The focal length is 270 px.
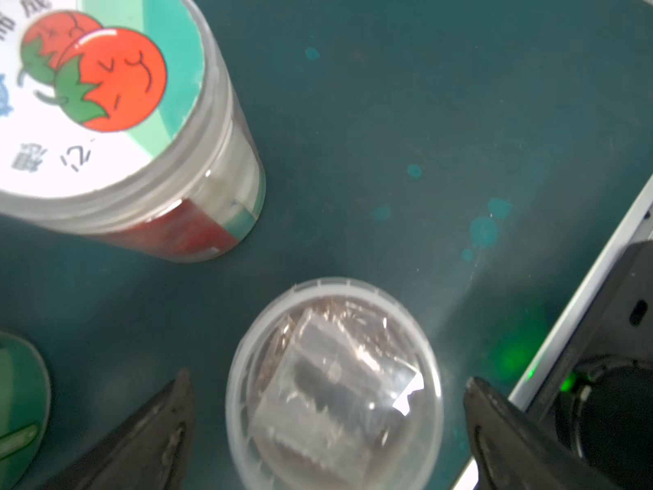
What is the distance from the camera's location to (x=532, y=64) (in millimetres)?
186

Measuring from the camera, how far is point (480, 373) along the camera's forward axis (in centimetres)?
15.1

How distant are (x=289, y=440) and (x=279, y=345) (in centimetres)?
2.6

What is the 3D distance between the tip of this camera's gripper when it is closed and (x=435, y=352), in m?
0.081

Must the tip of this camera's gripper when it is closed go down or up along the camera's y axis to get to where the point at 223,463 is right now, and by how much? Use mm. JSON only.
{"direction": "down", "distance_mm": 53}

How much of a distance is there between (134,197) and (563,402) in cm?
20.2

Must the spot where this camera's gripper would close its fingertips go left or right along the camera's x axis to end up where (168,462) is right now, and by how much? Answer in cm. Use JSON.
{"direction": "left", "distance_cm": 4.9}

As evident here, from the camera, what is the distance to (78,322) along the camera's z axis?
14.8cm

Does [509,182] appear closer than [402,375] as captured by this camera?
No

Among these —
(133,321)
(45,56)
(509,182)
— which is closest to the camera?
(45,56)

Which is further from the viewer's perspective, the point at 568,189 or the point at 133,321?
the point at 568,189

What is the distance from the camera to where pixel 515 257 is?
0.162 m

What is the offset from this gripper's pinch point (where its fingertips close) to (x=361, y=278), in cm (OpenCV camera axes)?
(1.9, -3.0, 6.0)

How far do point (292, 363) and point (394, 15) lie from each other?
0.720 feet

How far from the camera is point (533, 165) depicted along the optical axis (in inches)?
6.80

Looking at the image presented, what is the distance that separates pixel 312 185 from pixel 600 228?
18.0cm

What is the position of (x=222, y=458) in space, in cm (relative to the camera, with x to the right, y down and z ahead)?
(-5.1, 9.9, 14.0)

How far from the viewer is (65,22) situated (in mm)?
80

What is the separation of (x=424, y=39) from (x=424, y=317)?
175 millimetres

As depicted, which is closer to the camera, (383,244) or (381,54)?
(383,244)

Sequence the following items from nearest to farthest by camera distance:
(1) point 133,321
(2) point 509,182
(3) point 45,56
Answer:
(3) point 45,56 → (1) point 133,321 → (2) point 509,182

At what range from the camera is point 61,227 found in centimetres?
8.0

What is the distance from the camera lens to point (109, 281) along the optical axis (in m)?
0.152

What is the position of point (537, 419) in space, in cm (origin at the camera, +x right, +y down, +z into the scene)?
(10.8, 8.3, 14.2)

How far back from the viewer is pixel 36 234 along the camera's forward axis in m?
0.154

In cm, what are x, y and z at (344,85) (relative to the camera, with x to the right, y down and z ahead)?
(1.2, -9.8, 17.7)

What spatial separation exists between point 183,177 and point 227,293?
0.083m
